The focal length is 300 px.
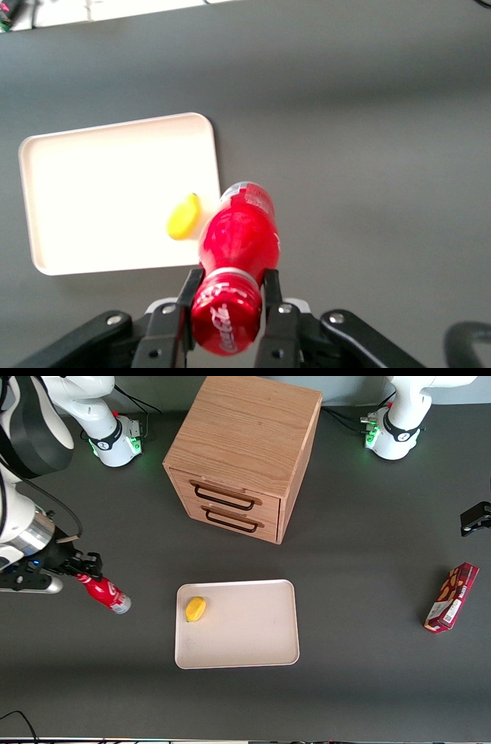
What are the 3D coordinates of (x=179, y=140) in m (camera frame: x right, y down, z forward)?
(-0.121, -0.077, 0.517)

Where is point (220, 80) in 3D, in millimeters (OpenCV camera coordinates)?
(-49, -179, 508)

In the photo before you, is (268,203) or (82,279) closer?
(268,203)

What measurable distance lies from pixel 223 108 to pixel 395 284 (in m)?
0.413

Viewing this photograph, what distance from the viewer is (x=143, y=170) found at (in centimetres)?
52.5

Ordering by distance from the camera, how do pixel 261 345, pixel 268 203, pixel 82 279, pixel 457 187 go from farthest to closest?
1. pixel 82 279
2. pixel 457 187
3. pixel 268 203
4. pixel 261 345

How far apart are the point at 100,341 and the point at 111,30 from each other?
1.896 ft

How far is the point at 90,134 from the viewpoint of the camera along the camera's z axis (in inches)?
21.00

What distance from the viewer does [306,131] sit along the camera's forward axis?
1.625 ft

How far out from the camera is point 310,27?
0.492 m

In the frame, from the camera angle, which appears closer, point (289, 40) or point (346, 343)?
point (346, 343)

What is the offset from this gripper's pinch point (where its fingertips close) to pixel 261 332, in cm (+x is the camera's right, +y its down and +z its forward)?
(2.5, 11.8, 18.6)

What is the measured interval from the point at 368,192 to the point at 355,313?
0.673 ft

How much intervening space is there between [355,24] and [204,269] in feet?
1.630

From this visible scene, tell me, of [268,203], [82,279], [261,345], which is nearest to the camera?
[261,345]

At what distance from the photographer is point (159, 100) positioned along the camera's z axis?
1.704 feet

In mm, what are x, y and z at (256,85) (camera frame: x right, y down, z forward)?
(12, -169, 502)

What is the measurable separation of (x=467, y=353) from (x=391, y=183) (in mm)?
302

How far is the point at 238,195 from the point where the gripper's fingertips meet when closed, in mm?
60

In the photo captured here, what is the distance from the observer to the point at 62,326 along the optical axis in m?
0.548

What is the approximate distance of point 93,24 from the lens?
1.739 feet

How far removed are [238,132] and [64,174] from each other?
33.2 cm

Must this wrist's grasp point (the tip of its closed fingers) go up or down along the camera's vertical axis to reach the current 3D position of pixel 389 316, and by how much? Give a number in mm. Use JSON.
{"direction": "down", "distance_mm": 167}

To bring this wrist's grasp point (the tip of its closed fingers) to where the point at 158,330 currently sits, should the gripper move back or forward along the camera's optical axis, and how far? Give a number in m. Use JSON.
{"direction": "back", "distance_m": 0.058}

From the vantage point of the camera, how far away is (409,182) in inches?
18.92

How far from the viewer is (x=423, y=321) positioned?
19.02 inches

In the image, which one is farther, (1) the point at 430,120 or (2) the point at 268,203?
(1) the point at 430,120
